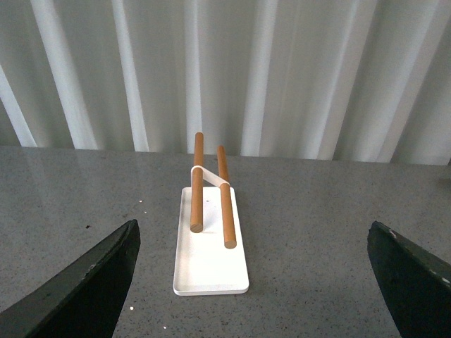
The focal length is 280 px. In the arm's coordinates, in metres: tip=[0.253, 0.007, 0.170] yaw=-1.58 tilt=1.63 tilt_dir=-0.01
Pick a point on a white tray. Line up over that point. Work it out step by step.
White tray: at (208, 269)
Where the gripper would land: below the picture
Gap right in the picture ≈ -0.026 m
Gap up in the picture ≈ 0.228 m
Picture right, in the arm's axes = (cos(yaw), sin(yaw)) = (cos(-1.58), sin(-1.58)) = (-0.009, -1.000)
Picture up, in the arm's axes = (-sin(yaw), cos(yaw)) = (1.000, -0.009)
Move = gap right · picture right + gap up · picture up = -0.026 · (-0.009, -1.000) + 0.228 · (1.000, -0.009) = (0.228, 0.024) m
Goal = tip + move = (0.253, 0.007) + (0.228, 0.024) = (0.481, 0.031) m
Distance to move = √(0.228² + 0.024²) = 0.229 m
Lined up before the move (within 0.02 m)? 0.229 ≥ 0.02, so no
